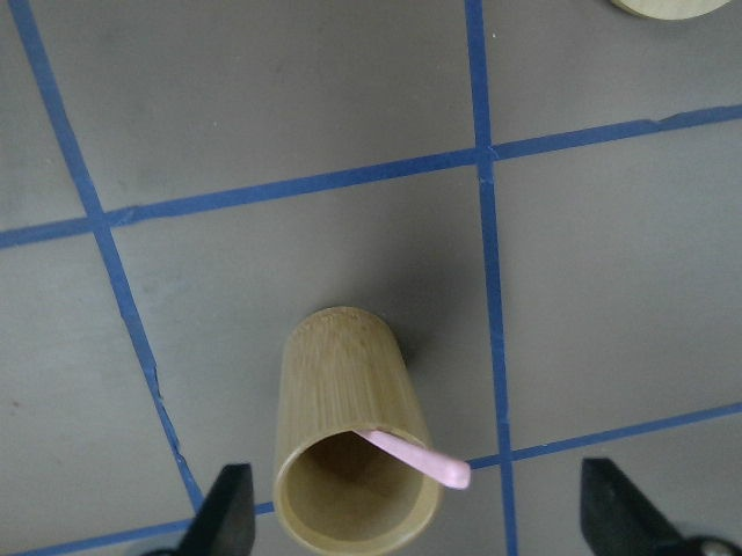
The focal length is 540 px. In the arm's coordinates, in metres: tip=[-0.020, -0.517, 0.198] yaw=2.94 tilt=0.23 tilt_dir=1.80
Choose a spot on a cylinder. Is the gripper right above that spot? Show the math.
Cylinder: at (346, 498)
Where the gripper would land: (362, 278)
Offset right in the picture ≈ -0.018 m
Offset up in the picture ≈ -0.104 m
Picture right, in the arm's axes = (cos(yaw), sin(yaw)) = (cos(2.94), sin(2.94)) = (-0.980, 0.200)
Picture up, in the arm's axes = (-sin(yaw), cos(yaw)) = (-0.200, -0.980)
Move = offset right · picture right + offset up · picture up = -0.018 · (-0.980, 0.200) + (-0.104) · (-0.200, -0.980) = (0.038, 0.098) m
Goal = tip + move = (-0.020, -0.517) + (0.038, 0.098) = (0.018, -0.419) m
Length of the move = √(0.038² + 0.098²) = 0.105 m
Lined up (within 0.02 m)? 0.105 ≥ 0.02, so no
